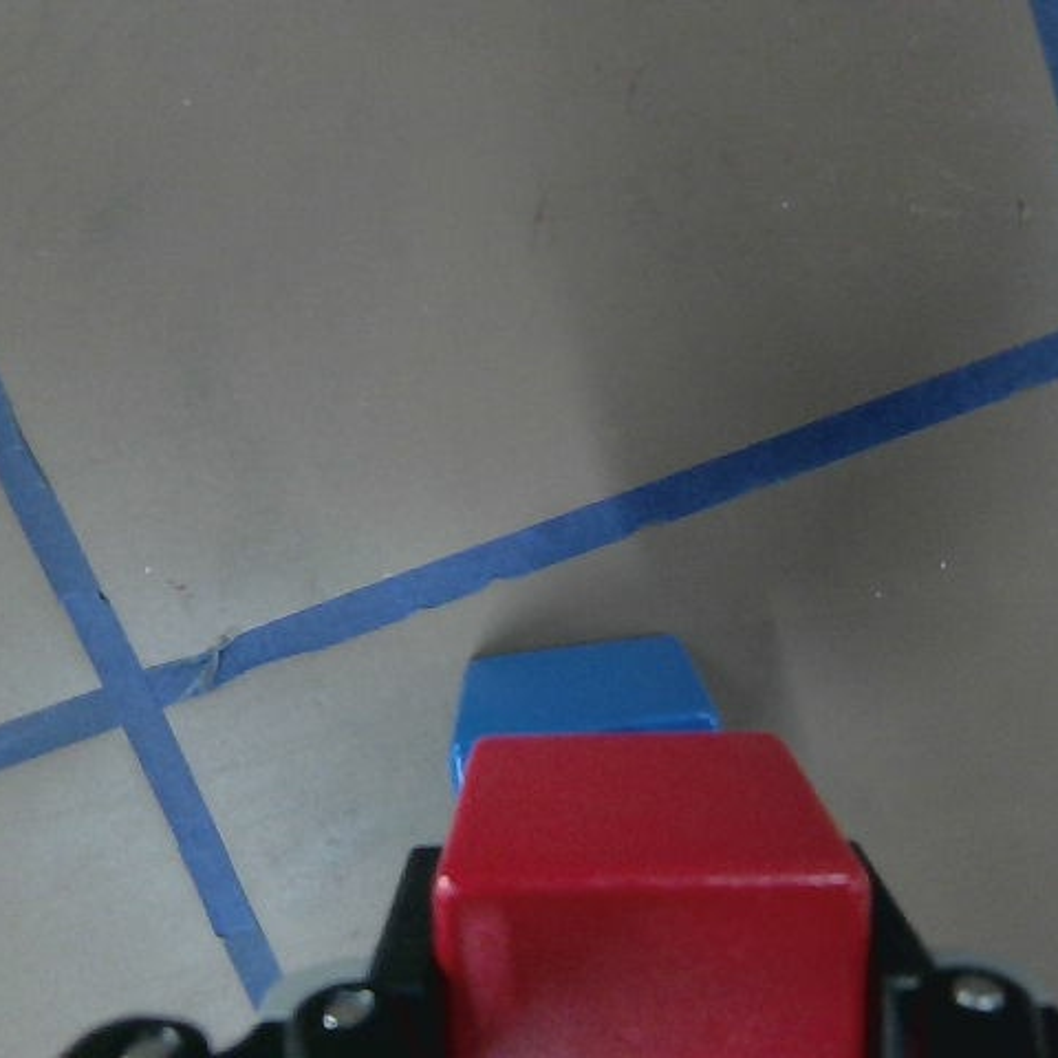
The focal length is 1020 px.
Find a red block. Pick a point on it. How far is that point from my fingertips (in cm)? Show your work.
Where the fingertips would meet: pixel (633, 905), depth ≈ 16.0 cm
Red block: pixel (651, 893), depth ≈ 11.7 cm
Ahead = object depth - fingertip depth = 11.7 - 16.0 = -4.3 cm
Right of the fingertips ≈ -0.1 cm
Down from the fingertips ≈ -1.7 cm
Total distance = √(ahead² + right² + down²) = √((-4.3)² + (-0.1)² + (-1.7)²) = 4.6 cm
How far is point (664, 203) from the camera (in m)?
0.214
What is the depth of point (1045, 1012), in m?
0.104
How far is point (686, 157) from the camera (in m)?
0.213
